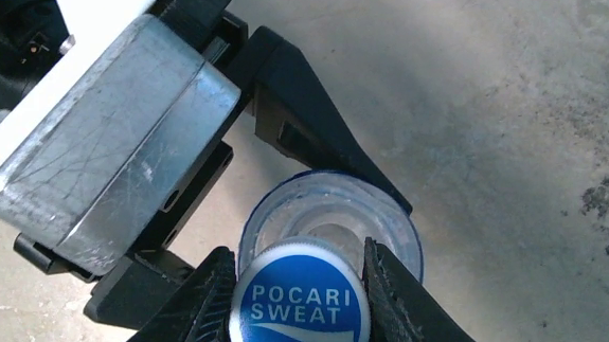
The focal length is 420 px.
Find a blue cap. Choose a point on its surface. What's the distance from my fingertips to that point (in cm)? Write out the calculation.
Where the fingertips would meet: at (299, 267), depth ≈ 9.6 cm
Blue cap: at (299, 319), depth ≈ 8.5 cm
Forward = object depth - fingertip depth = 8.5 - 9.6 = -1.1 cm
Right of the fingertips ≈ 0.0 cm
Down from the fingertips ≈ 0.7 cm
Distance = √(forward² + right² + down²) = √((-1.1)² + 0.0² + 0.7²) = 1.3 cm
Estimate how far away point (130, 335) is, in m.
0.243
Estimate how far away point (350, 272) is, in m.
0.087
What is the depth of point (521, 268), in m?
0.238
